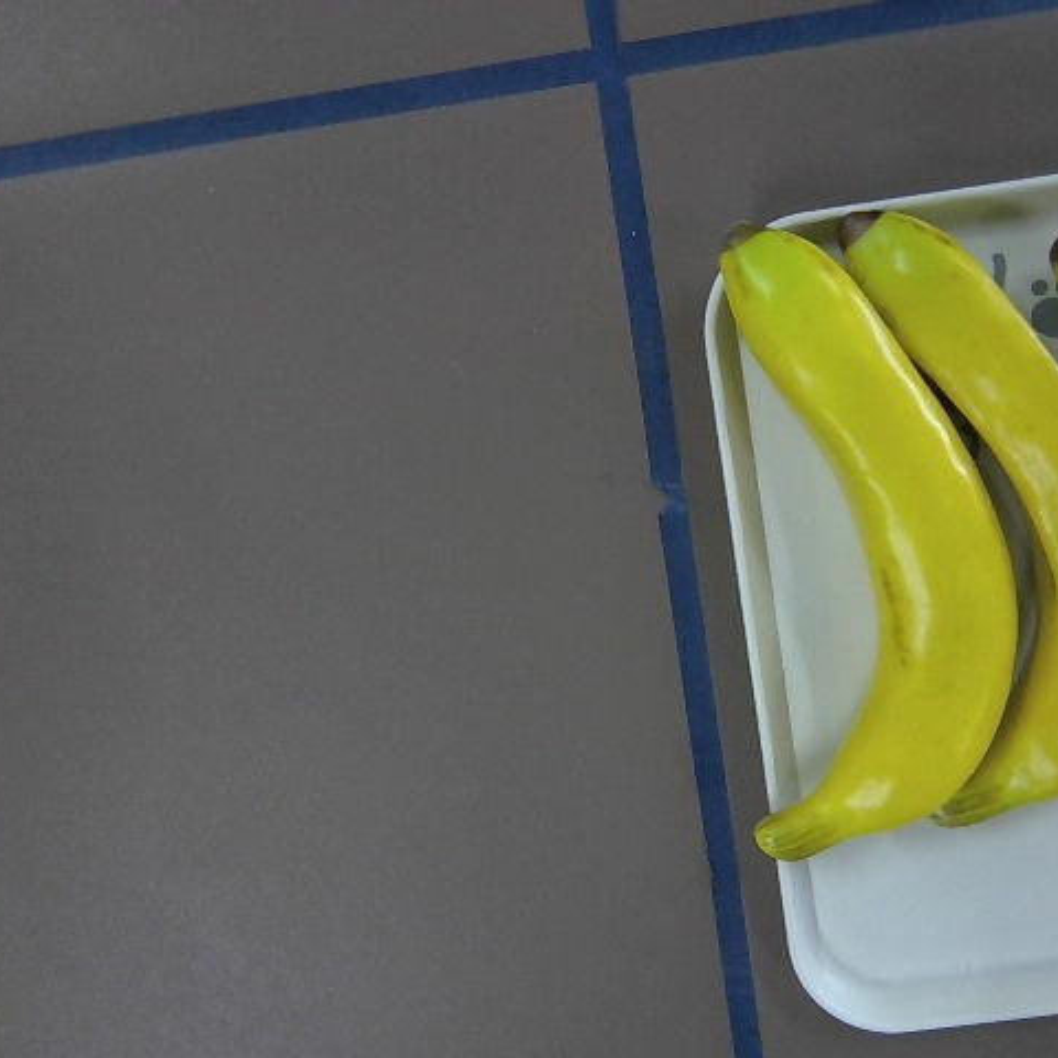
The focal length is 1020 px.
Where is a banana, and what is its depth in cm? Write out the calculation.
Pixel: (929, 530)
Endpoints: (860, 293), (893, 828)
Apparent size = sqrt((893 - 860)^2 + (828 - 293)^2) = 536 px
Actual size ≈ 16.1 cm
Distance from the camera = focal length * actual size / apparent size = 1020 * 16.1 / 536 = 30.6 cm
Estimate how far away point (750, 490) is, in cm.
33.0
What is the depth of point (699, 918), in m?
0.352
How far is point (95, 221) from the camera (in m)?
0.329
